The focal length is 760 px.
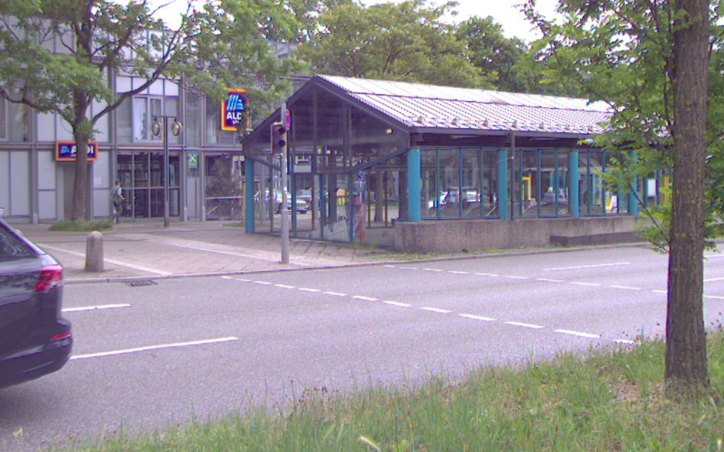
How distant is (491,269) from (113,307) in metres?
7.54

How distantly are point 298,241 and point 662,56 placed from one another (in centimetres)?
1575

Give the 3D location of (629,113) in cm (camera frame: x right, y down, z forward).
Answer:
(163, -67, 490)

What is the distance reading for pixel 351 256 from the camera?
17.1 metres

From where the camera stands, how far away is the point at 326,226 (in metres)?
22.0

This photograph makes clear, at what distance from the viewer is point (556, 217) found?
23.2 meters

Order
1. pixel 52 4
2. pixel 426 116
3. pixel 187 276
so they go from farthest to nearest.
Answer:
pixel 52 4, pixel 426 116, pixel 187 276

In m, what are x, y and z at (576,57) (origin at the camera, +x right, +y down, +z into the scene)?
(1.50, -1.16, 5.58)

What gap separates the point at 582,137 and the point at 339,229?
1665 cm

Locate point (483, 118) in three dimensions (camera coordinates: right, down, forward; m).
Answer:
(3.27, -2.85, 21.31)

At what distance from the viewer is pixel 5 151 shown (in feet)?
89.7

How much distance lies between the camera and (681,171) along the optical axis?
456 cm

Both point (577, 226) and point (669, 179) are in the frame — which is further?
point (577, 226)

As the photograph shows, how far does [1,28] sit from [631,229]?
22744 mm

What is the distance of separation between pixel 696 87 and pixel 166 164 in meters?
24.2

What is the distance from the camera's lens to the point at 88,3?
22.4 meters

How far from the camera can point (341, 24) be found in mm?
32343

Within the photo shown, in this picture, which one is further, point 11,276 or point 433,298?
point 433,298

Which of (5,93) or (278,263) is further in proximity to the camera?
(5,93)

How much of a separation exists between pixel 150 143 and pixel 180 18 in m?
8.32

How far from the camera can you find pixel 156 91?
31.7 m

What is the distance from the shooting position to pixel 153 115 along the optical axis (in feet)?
86.9

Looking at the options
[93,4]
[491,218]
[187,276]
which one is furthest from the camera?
[93,4]
